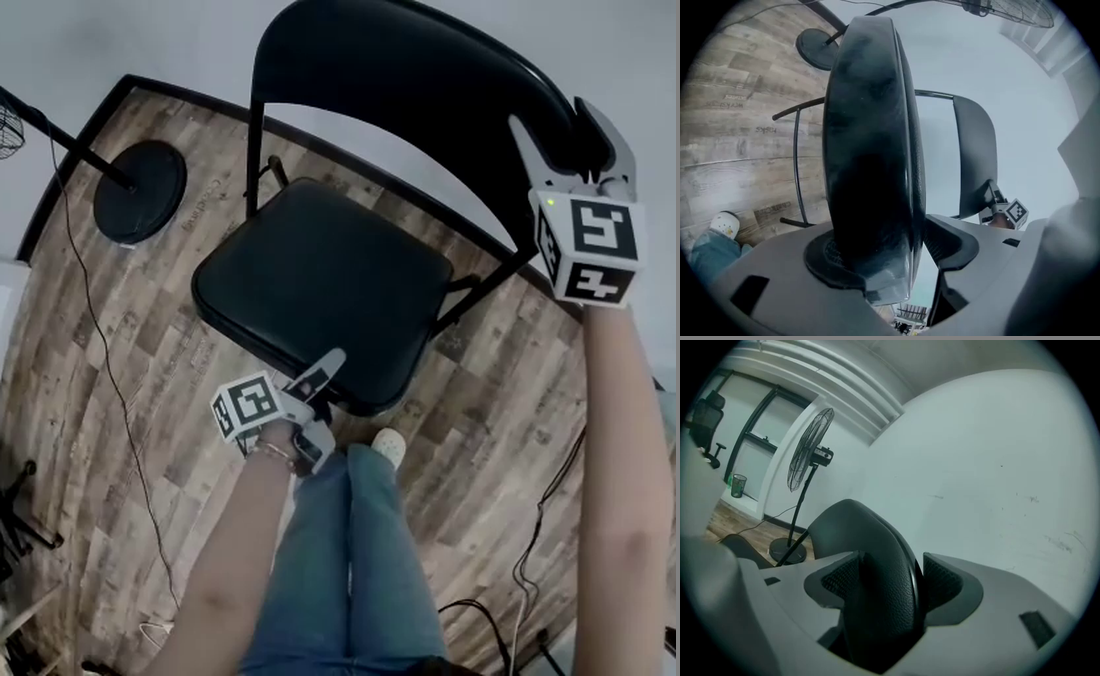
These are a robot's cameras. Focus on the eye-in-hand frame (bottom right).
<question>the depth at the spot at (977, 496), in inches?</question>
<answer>The spot at (977, 496) sits about 8.6 in away.</answer>
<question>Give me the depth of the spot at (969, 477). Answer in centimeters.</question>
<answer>25.2 cm, roughly.</answer>
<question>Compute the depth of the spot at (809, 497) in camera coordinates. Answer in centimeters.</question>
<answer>Roughly 105.6 cm from the viewpoint.</answer>
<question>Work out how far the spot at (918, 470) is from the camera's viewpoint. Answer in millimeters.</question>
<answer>That's 425 mm.</answer>
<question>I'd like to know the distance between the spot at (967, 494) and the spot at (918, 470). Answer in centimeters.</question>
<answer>Just about 24.2 cm.</answer>
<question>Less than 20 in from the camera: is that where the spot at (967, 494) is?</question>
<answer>yes</answer>
